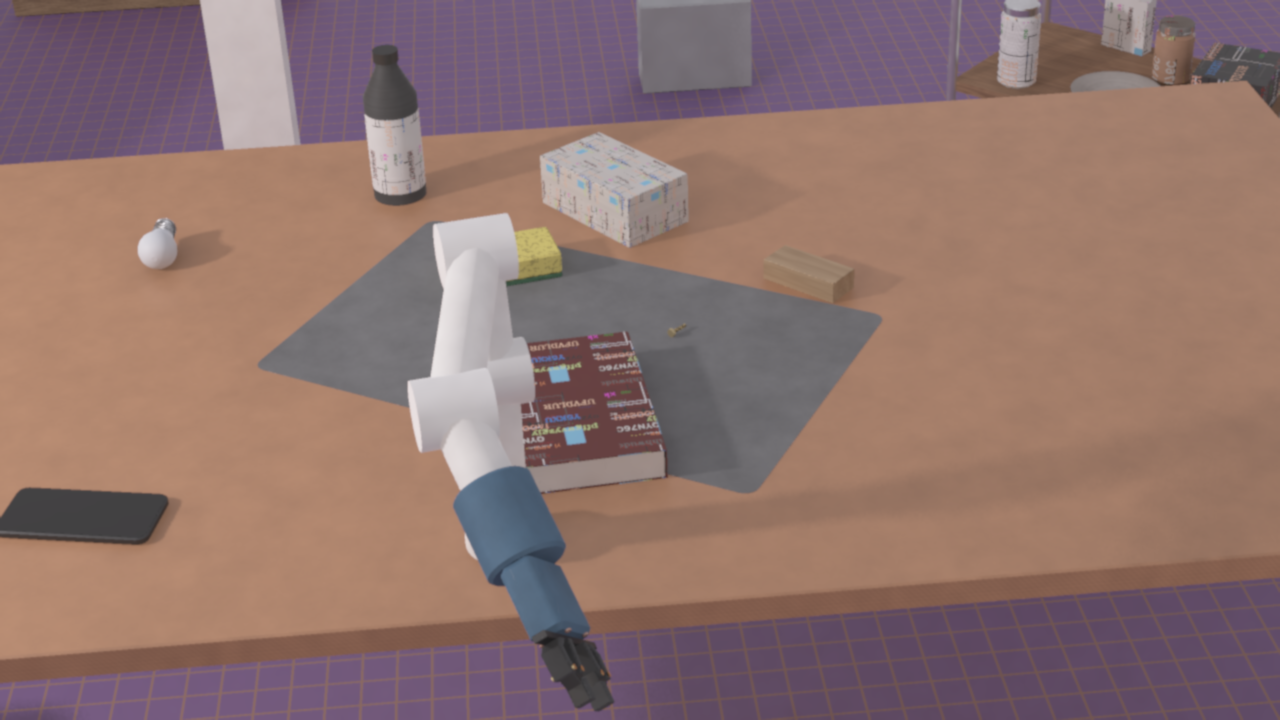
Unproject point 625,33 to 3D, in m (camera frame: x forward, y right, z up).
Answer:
(4.820, -0.036, 0.809)

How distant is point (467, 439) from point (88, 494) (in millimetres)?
526

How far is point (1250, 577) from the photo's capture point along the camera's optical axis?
172.1 cm

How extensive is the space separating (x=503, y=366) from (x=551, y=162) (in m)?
0.68

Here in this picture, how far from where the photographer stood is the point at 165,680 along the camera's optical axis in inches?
111.16

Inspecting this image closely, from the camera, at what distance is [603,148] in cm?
229.9

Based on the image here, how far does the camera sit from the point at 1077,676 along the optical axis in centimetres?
276.7

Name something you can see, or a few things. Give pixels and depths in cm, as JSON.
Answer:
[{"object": "book", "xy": [590, 416], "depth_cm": 187.0}, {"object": "box", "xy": [614, 189], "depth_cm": 220.8}]

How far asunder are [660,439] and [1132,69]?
164.5cm

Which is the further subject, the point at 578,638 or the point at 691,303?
the point at 691,303

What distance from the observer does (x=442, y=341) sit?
1.54m

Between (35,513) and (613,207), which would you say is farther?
(613,207)

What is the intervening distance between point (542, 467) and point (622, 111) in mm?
2709

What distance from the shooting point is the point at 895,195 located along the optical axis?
2309mm

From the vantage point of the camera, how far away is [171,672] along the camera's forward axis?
2838 mm

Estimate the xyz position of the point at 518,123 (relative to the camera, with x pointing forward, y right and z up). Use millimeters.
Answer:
(4396, -274, 534)

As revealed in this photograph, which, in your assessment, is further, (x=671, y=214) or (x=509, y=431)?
(x=671, y=214)

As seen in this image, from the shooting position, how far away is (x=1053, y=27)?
3330 millimetres
